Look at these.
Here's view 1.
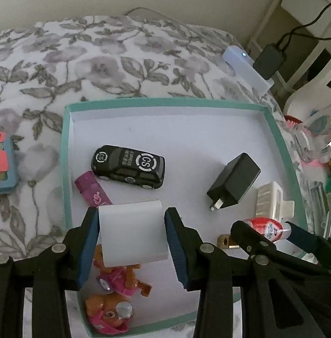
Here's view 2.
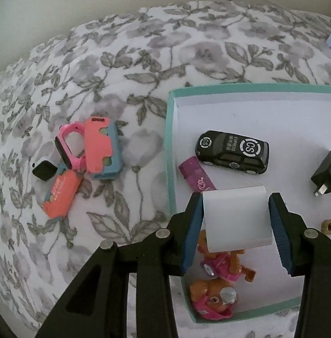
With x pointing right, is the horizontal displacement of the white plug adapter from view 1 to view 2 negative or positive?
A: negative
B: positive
B
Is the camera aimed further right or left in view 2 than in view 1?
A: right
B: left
B
